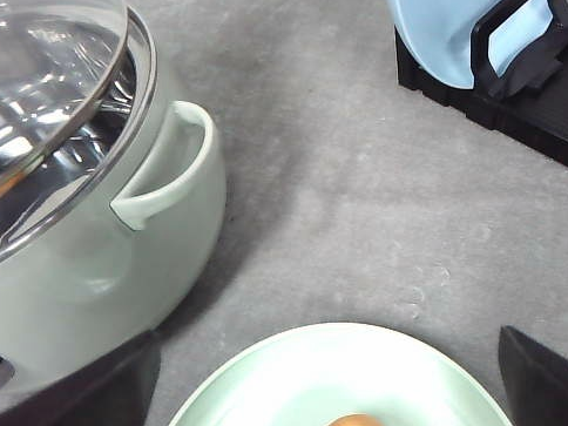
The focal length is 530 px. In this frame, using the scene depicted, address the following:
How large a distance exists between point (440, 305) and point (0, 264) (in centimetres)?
23.7

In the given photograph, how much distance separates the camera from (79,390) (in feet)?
0.32

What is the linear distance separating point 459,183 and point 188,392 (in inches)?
8.99

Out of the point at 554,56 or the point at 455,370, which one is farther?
the point at 554,56

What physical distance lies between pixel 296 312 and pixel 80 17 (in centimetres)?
23.4

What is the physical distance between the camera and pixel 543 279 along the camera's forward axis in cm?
31.6

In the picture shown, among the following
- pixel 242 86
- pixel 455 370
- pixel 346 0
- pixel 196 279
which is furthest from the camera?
pixel 346 0

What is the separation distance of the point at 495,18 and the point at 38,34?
1.007 ft

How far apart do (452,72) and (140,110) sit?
226mm

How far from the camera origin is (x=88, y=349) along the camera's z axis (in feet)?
1.00

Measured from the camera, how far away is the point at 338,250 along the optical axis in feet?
1.19

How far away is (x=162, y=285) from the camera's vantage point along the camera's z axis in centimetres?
31.6

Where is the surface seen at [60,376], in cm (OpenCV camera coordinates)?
(-12.5, 9.2, 31.2)

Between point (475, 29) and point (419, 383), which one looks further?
point (475, 29)

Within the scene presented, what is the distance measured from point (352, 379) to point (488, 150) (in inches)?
7.73

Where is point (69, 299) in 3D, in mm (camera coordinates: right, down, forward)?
(-107, 44, 277)

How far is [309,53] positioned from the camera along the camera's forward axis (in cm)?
48.9

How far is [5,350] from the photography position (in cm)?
28.0

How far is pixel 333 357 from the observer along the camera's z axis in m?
0.31

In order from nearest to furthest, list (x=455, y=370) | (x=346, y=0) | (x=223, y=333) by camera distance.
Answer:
(x=455, y=370), (x=223, y=333), (x=346, y=0)

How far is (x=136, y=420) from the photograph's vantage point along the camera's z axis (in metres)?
0.11

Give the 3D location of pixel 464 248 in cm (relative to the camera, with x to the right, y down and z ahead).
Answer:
(11.8, 2.3, 34.1)

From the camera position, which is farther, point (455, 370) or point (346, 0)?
point (346, 0)
